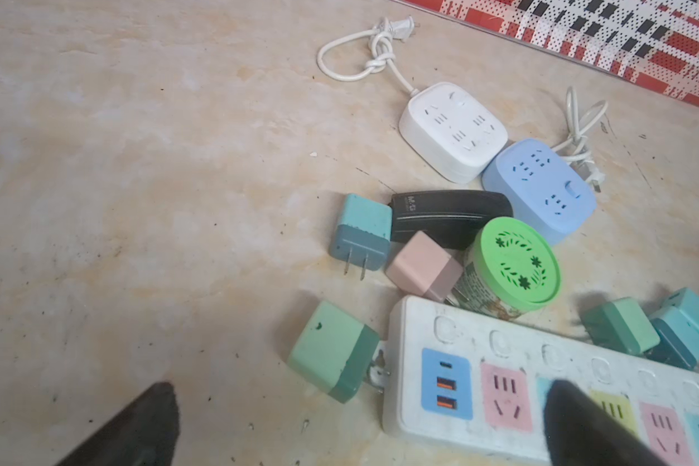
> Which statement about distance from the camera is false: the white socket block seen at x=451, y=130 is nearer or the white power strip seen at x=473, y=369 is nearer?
the white socket block is nearer
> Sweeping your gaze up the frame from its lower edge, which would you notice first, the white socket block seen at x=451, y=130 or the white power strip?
the white power strip
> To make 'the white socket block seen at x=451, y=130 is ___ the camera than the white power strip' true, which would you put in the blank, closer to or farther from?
farther from
